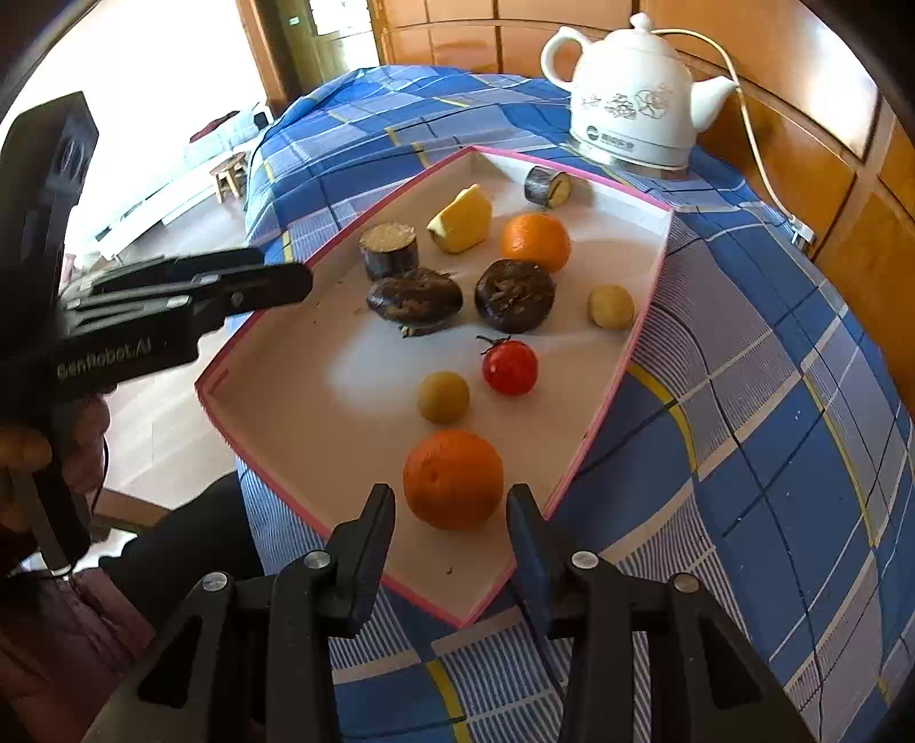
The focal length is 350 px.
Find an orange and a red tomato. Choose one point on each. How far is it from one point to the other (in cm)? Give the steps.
Orange: at (452, 473), depth ≈ 11.7 cm
Red tomato: at (509, 364), depth ≈ 15.4 cm
Difference across the image ≈ 4.8 cm
Depth difference = 15.4 − 11.7 = 3.7 cm
Total distance = √(difference across the image² + depth difference²) = √(4.8² + 3.7²) = 6.1 cm
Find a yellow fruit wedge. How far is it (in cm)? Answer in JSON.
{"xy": [462, 225], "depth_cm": 20.5}
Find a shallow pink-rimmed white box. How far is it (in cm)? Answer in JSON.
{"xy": [313, 388], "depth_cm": 18.4}
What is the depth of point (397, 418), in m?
0.171
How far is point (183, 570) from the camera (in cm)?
17.4
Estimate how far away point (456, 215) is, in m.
0.200
